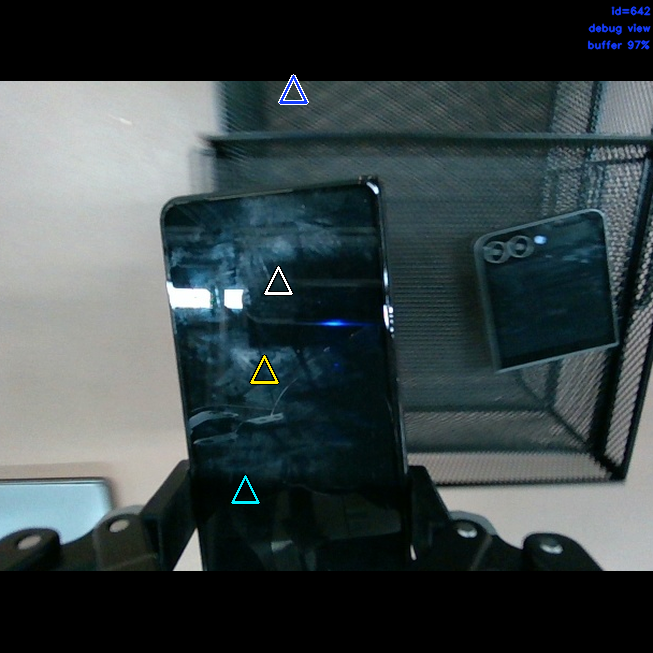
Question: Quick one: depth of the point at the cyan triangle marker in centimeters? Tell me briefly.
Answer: I'd say 14.7 centimeters.

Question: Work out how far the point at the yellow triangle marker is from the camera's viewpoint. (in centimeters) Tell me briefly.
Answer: It's roughly 14.4 centimeters from the lens.

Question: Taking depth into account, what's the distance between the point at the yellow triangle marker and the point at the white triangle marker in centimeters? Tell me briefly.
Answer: Roughly 3.1 centimeters in a straight line.

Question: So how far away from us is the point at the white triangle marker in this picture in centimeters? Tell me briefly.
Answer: The point at the white triangle marker sits about 14.0 centimeters away.

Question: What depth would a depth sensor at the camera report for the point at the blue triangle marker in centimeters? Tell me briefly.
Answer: The depth is 32.6 centimeters.

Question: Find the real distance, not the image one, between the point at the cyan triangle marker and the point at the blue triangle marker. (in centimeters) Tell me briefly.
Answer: That's roughly 30.3 centimeters.

